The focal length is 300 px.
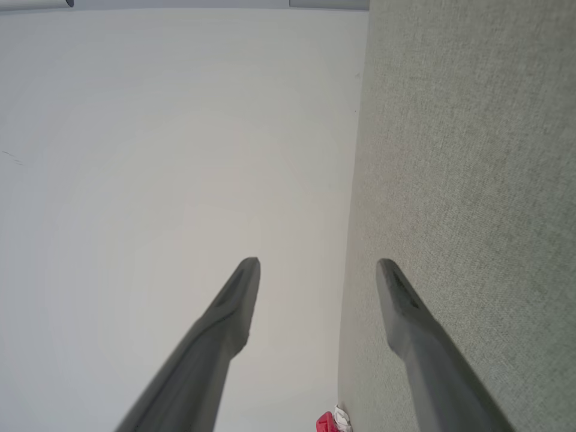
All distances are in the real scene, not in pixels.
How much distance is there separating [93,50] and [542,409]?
69.2cm

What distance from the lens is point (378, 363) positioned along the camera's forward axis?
0.30m

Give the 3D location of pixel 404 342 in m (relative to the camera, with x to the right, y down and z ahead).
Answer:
(0.030, 0.032, 0.073)

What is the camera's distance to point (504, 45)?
123mm

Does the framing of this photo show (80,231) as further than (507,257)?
Yes

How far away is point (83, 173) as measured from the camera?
57.4 centimetres

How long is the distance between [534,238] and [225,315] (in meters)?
0.12

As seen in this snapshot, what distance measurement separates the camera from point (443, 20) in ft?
0.55

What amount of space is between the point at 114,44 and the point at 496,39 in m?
0.58

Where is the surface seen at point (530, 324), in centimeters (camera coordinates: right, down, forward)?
(10.6, 4.8, 12.0)

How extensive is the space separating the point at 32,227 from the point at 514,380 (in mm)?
752

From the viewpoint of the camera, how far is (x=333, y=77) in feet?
1.78

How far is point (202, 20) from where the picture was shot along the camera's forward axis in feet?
1.67

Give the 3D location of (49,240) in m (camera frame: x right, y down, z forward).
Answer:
(-0.457, 0.048, 0.601)

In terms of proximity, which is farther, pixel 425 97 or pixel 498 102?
pixel 425 97

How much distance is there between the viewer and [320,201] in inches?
23.91

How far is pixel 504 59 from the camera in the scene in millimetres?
123

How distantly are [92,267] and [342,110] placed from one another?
1.905 ft

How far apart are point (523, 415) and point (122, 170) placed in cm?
63.8

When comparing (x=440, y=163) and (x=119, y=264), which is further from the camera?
(x=119, y=264)

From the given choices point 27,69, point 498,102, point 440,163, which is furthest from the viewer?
point 27,69

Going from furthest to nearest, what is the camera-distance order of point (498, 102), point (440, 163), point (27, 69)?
point (27, 69)
point (440, 163)
point (498, 102)

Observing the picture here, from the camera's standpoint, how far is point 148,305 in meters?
0.65
